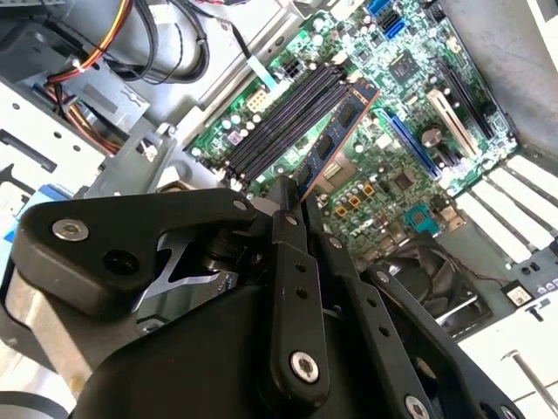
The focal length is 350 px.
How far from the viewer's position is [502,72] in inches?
11.06

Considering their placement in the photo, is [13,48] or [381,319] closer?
[381,319]

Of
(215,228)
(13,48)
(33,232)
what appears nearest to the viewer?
(33,232)

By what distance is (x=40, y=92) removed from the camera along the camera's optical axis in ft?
0.858

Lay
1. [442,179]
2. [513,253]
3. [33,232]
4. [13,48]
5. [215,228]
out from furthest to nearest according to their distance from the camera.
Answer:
[442,179]
[513,253]
[13,48]
[215,228]
[33,232]

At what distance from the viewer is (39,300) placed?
0.217ft

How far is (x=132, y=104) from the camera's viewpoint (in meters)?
0.266

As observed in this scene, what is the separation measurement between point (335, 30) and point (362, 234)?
22.2 centimetres

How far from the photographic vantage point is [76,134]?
173 millimetres

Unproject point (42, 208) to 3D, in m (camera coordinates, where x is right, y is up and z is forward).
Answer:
(-0.049, 0.000, 0.071)

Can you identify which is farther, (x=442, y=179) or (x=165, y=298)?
(x=442, y=179)

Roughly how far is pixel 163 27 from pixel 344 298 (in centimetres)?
28.4

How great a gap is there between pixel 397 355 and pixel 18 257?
0.080 meters

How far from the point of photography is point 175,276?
10.1 cm

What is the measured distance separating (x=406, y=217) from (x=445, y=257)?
8.8 cm

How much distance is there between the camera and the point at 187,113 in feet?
1.079

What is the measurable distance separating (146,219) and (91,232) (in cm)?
1.4

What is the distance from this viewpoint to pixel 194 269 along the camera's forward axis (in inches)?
4.15

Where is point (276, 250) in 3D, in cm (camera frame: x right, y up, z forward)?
(0.0, -1.2, 9.5)

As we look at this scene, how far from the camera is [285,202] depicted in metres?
0.134

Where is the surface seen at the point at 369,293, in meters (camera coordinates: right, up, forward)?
(0.025, -0.023, 0.094)

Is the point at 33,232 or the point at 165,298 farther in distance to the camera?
the point at 165,298

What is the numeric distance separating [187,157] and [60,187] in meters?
0.168
